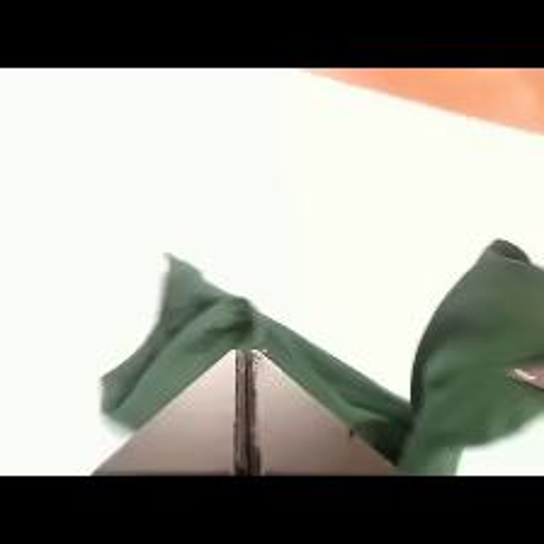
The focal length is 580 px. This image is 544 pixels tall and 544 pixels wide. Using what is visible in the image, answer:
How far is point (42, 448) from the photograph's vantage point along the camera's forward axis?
1.371 feet

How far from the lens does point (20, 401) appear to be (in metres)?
0.419

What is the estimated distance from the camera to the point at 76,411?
1.437 feet

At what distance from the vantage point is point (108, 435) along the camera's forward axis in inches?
17.49

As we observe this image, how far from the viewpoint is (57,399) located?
0.433 m

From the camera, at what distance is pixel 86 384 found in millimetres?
448
